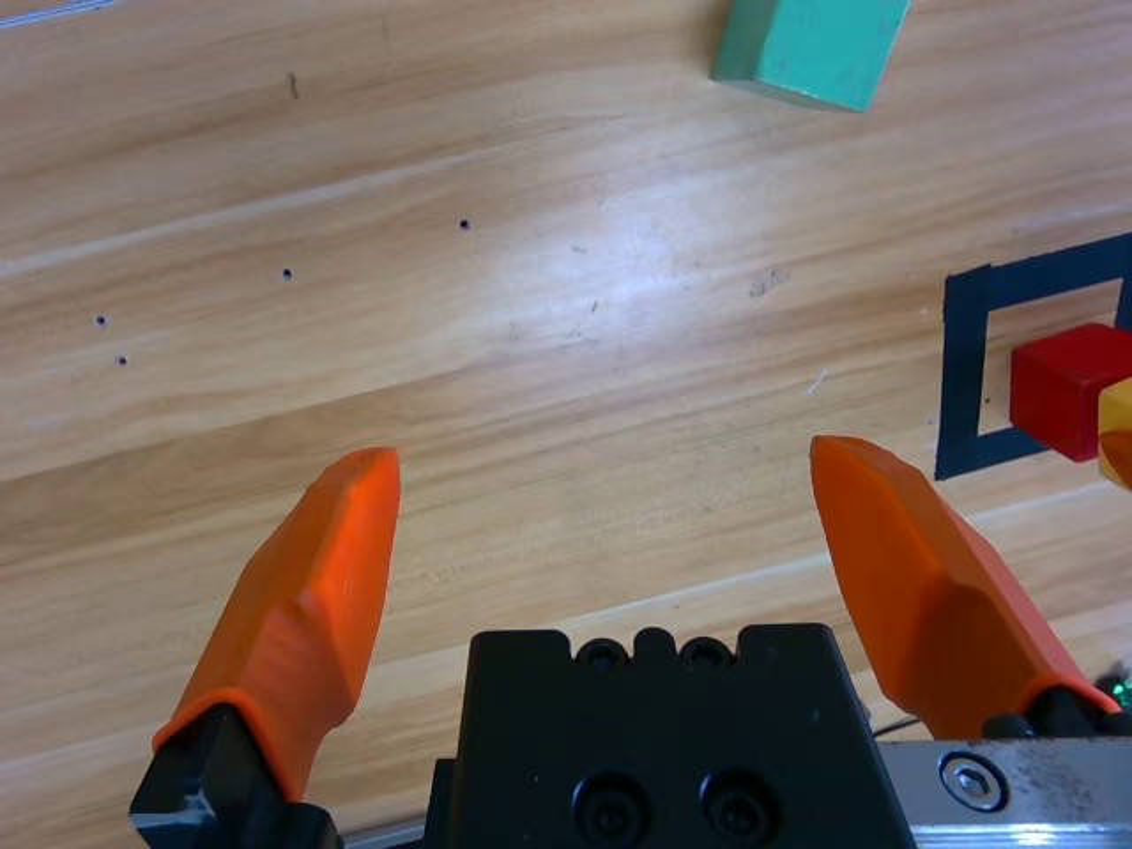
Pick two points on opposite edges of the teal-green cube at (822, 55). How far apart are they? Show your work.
True span ≈ 5.7 cm
Edges: (715, 55), (890, 55)
Span in pixels = 890 - 715 = 175 px
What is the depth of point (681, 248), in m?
0.269
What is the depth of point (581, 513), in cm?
31.6
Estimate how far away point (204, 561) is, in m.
0.301
